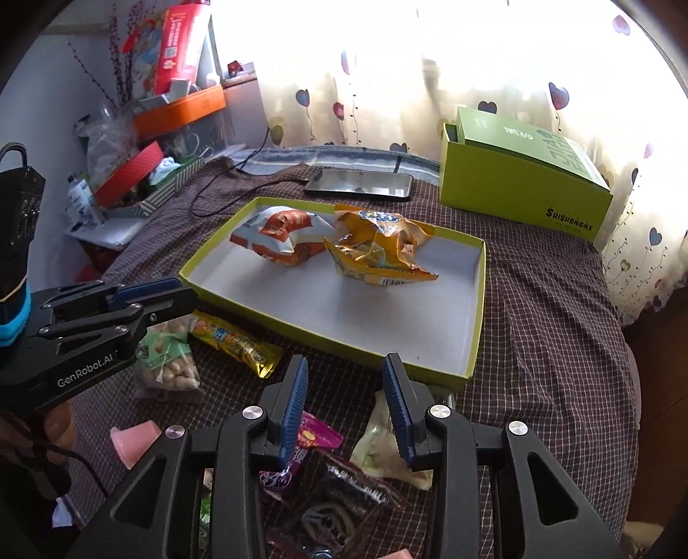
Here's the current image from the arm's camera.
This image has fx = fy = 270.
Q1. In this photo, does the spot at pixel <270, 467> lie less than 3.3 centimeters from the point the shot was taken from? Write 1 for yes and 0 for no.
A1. 0

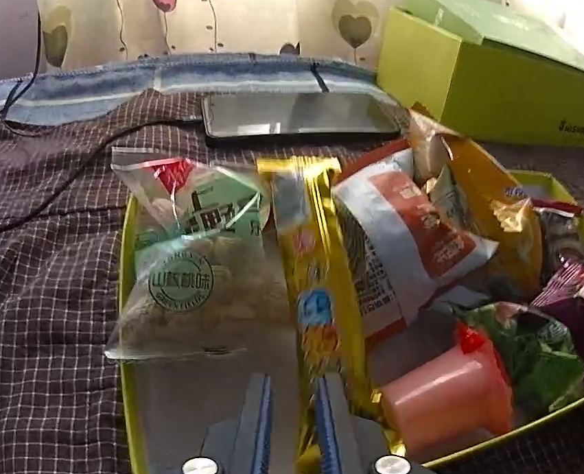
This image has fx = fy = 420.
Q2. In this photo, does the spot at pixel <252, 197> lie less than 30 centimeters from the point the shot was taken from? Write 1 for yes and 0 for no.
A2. 1

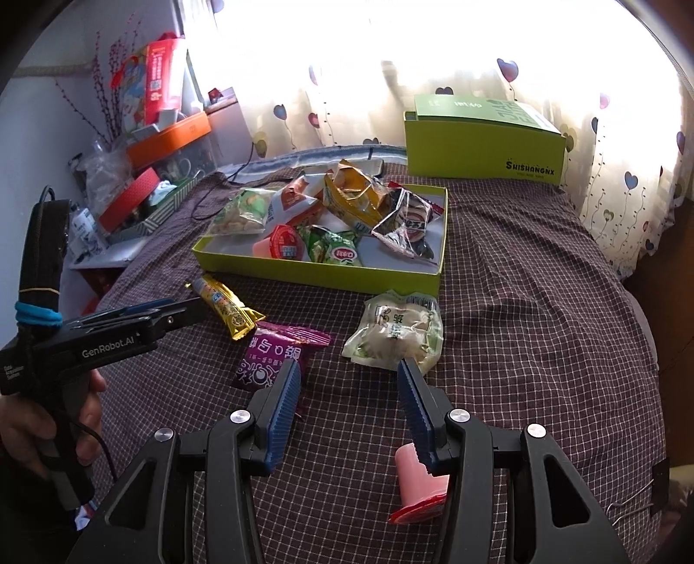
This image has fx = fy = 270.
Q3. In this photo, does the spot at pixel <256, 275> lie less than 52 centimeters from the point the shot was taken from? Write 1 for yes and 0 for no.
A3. 1

